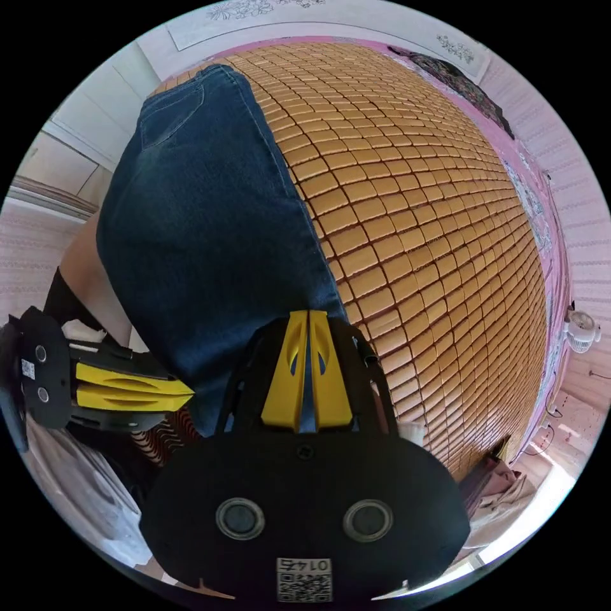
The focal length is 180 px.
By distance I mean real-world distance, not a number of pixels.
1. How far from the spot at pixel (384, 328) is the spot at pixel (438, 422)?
Between the spot at pixel (438, 422) and the spot at pixel (384, 328), the distance is 18.9 cm.
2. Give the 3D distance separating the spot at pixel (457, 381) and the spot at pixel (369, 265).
As the crow flies, the spot at pixel (457, 381) to the spot at pixel (369, 265) is 21.3 cm.
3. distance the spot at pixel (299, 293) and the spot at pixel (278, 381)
The distance from the spot at pixel (299, 293) to the spot at pixel (278, 381) is 10.2 cm.
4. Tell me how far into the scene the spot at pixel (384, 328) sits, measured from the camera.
In this image, the depth of the spot at pixel (384, 328) is roughly 17.7 cm.
